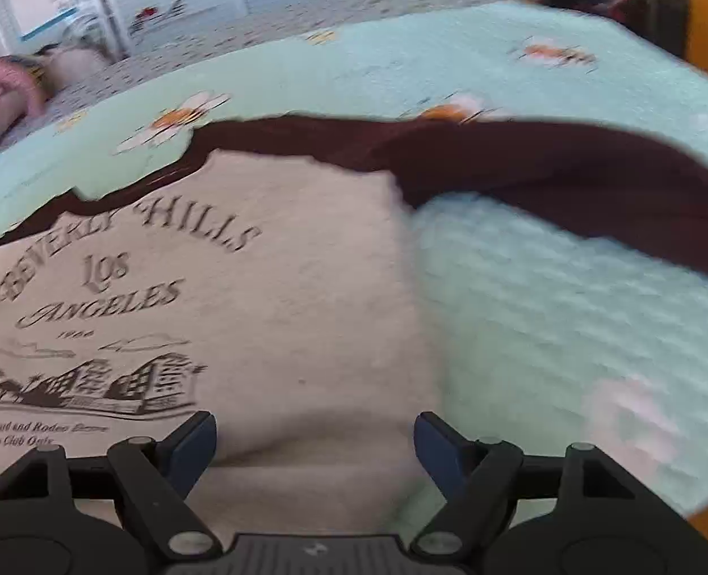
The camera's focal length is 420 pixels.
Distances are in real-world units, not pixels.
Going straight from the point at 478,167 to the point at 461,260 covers 6.2 cm.
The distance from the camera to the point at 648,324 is 18.5 cm.
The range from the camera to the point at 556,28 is 64.6 cm.
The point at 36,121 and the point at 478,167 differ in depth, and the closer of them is the point at 478,167.
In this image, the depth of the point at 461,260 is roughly 24.0 cm.
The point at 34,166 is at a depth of 58.3 cm.
